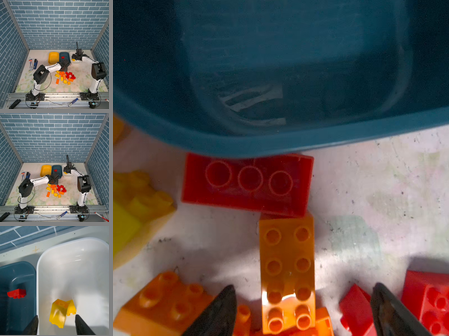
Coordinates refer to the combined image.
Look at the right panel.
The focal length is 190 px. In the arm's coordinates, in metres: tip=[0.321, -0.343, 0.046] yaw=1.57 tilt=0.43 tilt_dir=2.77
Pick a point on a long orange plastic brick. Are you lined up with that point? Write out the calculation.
Long orange plastic brick: pixel (287, 255)
Spot straight below the gripper: (298, 276)
Offset right in the picture ≈ -0.005 m
Offset up in the picture ≈ 0.012 m
Picture right, in the arm's axes = (cos(yaw), sin(yaw)) = (cos(1.57), sin(1.57)) = (0.001, 1.000)
Picture up, in the arm's axes = (-sin(yaw), cos(yaw)) = (-1.000, 0.001)
Move = offset right * picture right + offset up * picture up = -0.005 * (0.001, 1.000) + 0.012 * (-1.000, 0.001) = (-0.012, -0.005) m
New position = tip + move = (0.321, -0.343) + (-0.012, -0.005) = (0.309, -0.348) m
Distance to move = sqrt((-0.012)^2 + (-0.005)^2) = 0.013 m
Lined up (within 0.02 m)? 0.013 < 0.02, so yes
